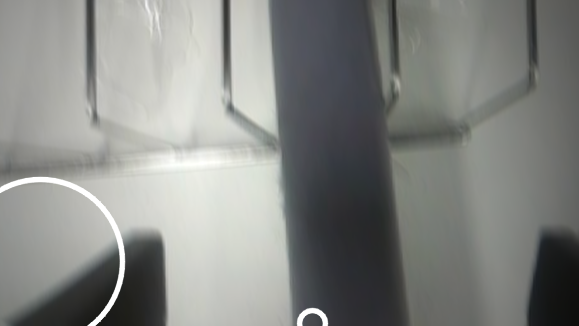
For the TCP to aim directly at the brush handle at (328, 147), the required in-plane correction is 0.004 metres left and 0.007 metres up.
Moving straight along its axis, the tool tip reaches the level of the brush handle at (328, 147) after 0.045 metres.
